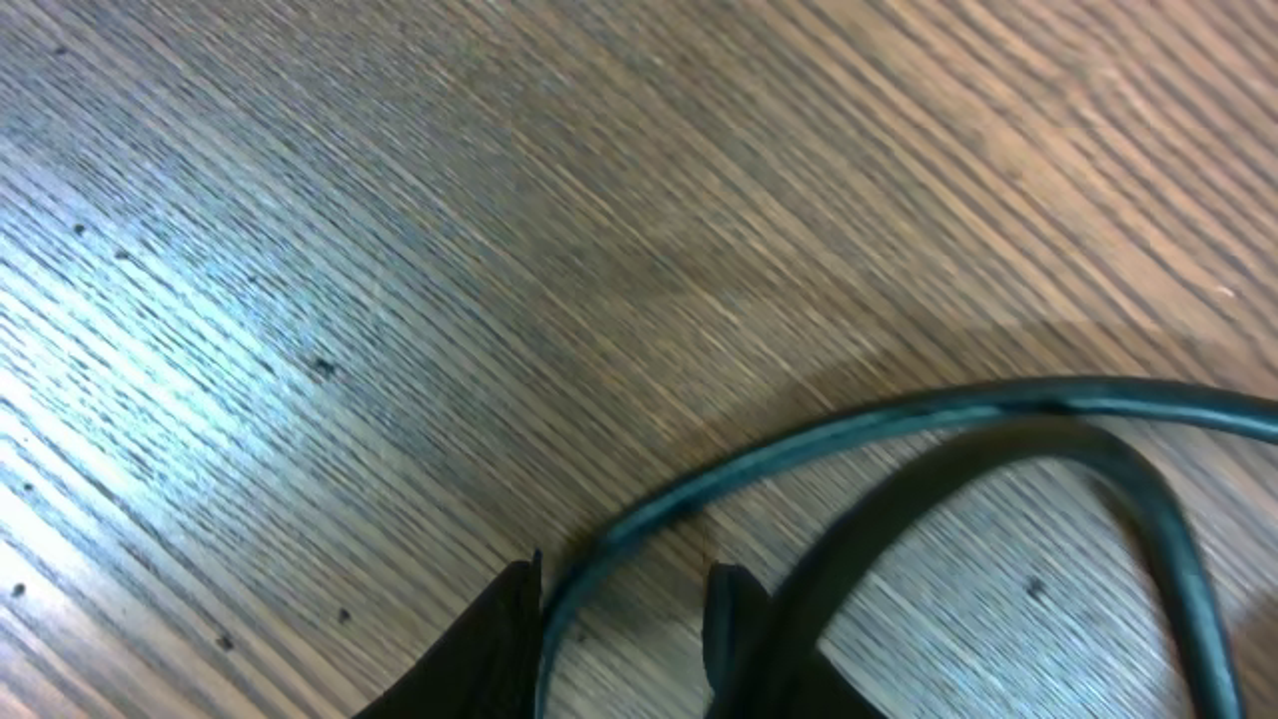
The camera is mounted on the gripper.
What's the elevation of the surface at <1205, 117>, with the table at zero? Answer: Relative to the table, the height of the surface at <1205, 117> is 0.000 m.
